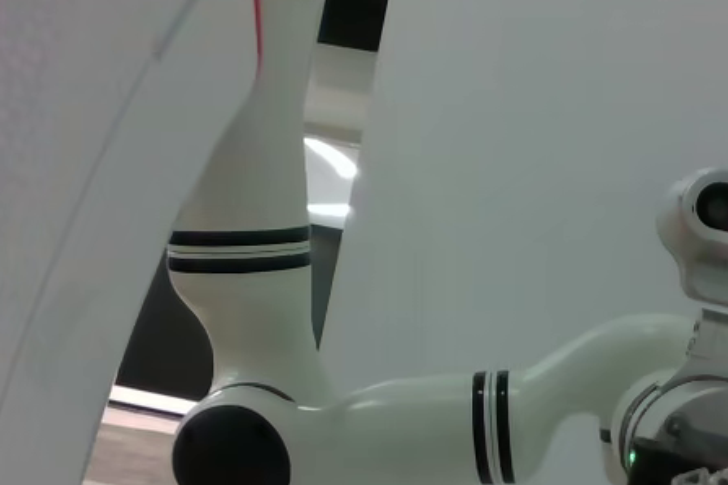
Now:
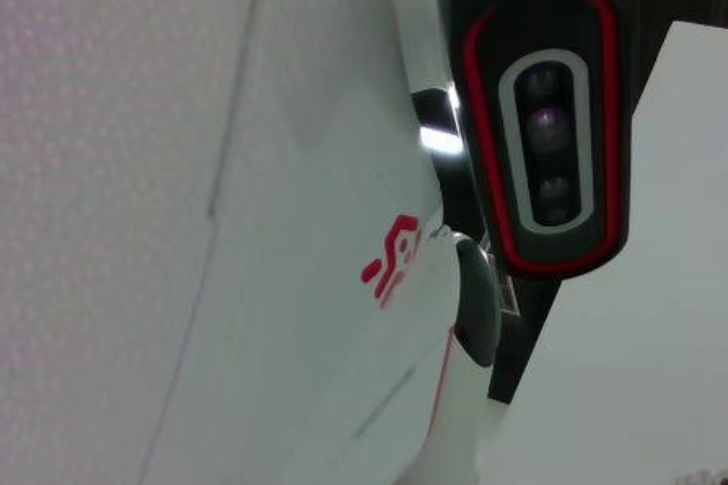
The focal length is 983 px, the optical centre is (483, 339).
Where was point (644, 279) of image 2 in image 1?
out of view
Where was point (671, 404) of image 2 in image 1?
[547, 10]
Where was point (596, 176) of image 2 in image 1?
out of view
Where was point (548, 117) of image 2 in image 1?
out of view
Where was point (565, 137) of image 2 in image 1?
out of view
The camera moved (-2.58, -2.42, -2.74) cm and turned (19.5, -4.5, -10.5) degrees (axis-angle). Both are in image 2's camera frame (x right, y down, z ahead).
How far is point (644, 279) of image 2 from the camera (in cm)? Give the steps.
Same point in image 1: out of view, so can't triangulate
Depth ≈ 94.4 cm
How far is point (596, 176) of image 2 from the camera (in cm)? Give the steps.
Same point in image 1: out of view, so can't triangulate
Depth ≈ 28.9 cm
